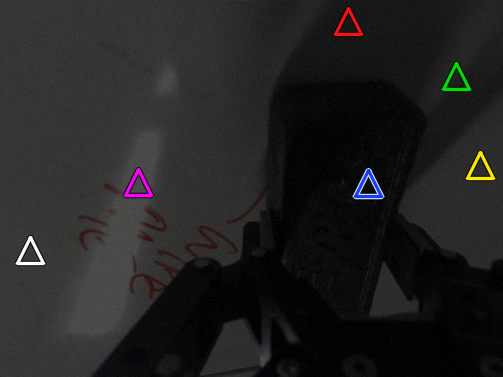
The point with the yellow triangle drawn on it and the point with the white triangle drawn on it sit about 22.2 cm from each other.
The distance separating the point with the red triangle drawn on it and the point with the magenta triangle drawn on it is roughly 10.6 cm.
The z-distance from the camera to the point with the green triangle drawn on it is 14.2 cm.
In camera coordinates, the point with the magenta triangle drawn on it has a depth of 15.9 cm.
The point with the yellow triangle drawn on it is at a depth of 17.1 cm.
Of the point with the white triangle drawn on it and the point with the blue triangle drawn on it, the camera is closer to the point with the blue triangle drawn on it.
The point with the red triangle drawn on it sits 12.6 cm from the camera.
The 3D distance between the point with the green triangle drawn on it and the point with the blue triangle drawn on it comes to 5.9 cm.
